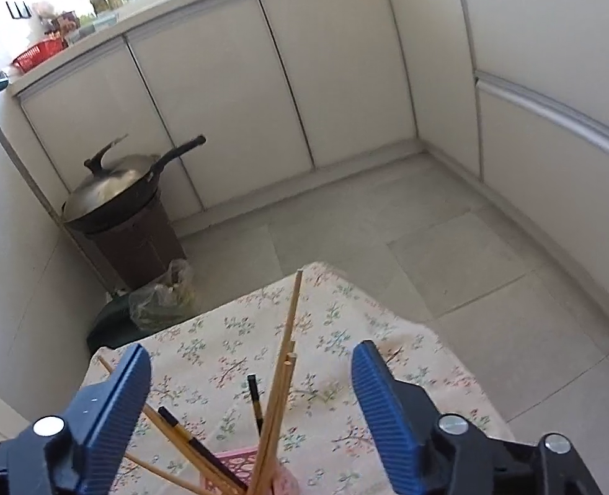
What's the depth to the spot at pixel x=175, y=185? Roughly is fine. Approx. 120 centimeters.
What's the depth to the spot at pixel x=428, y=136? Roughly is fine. Approx. 125 centimeters.
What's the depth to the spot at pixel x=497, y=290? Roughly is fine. Approx. 83 centimeters.
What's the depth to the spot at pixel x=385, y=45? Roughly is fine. Approx. 110 centimeters.
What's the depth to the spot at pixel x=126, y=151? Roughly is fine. Approx. 108 centimeters.
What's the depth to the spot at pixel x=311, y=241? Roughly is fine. Approx. 115 centimeters.
